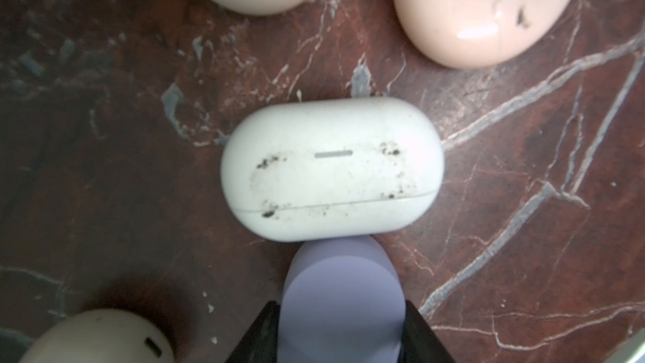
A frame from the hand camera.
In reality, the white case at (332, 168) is 38 mm wide.
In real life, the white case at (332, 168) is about 64 mm long.
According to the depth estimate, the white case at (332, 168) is 68 mm from the camera.
